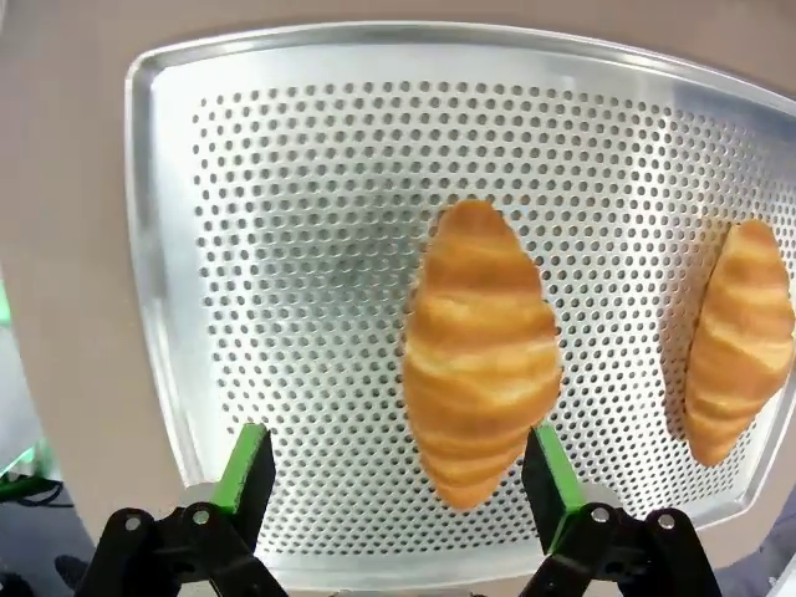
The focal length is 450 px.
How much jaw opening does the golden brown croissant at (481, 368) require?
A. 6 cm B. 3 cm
A
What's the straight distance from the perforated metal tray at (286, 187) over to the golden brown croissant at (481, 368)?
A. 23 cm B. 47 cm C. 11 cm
C
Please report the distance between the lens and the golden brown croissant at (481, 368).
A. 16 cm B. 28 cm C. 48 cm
A
